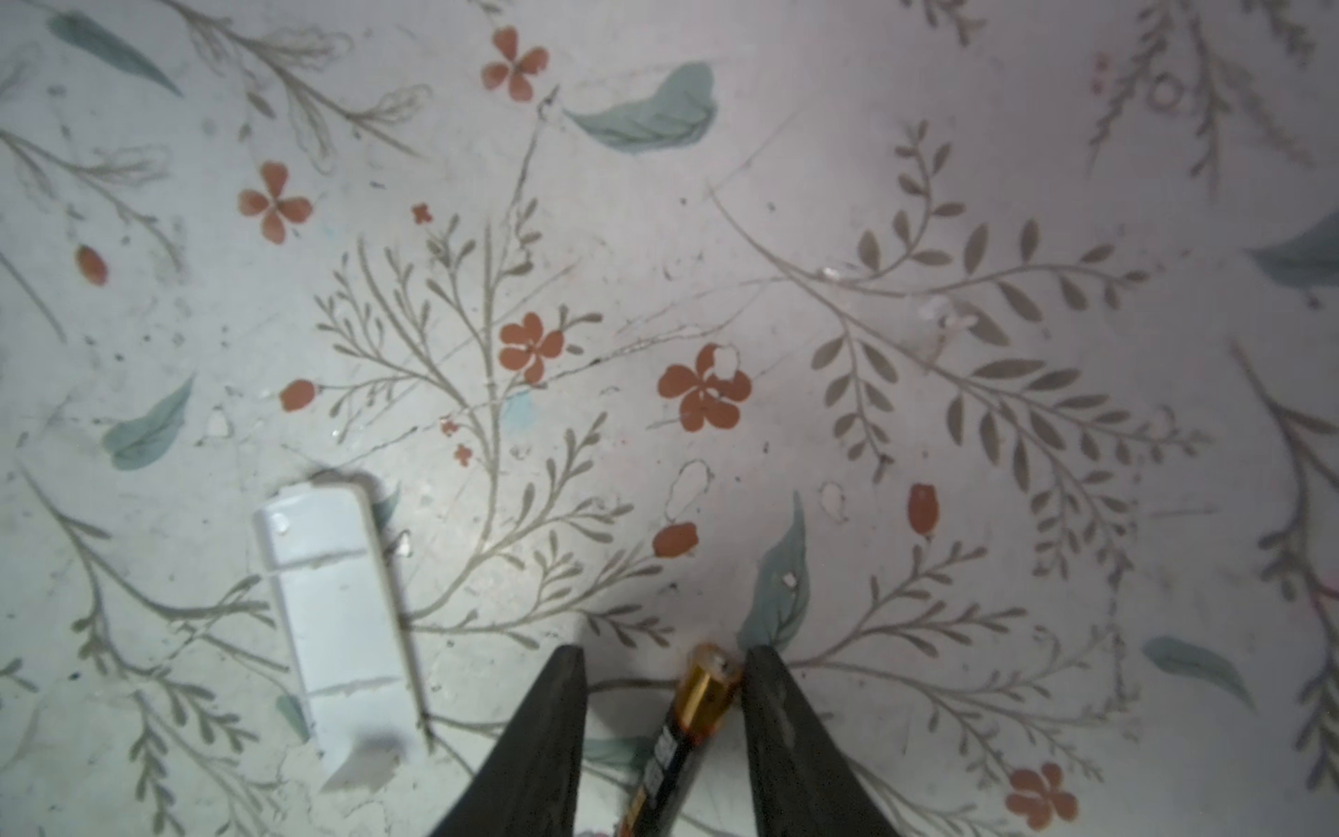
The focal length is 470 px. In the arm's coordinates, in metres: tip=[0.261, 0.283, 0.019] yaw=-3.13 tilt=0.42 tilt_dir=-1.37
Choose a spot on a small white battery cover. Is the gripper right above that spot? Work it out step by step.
Small white battery cover: pixel (337, 616)
Going straight down, the gripper lands at: (660, 663)
Gap right in the image ≈ -0.067 m
Gap up in the image ≈ 0.010 m
Image right, in the arm's axes = (cos(yaw), sin(yaw)) = (cos(-3.13), sin(-3.13)) = (-1.000, -0.012)
Image up, in the arm's axes = (-sin(yaw), cos(yaw)) = (0.012, -1.000)
Move = gap right × image right + gap up × image up = -0.067 × (-1.000, -0.012) + 0.010 × (0.012, -1.000) = (0.067, -0.009) m
New position = tip + move = (0.261, 0.283) + (0.067, -0.009) = (0.328, 0.274) m
Distance to move = √(0.067² + (-0.009)²) = 0.068 m
Lined up (within 0.02 m)? 0.068 ≥ 0.02, so no
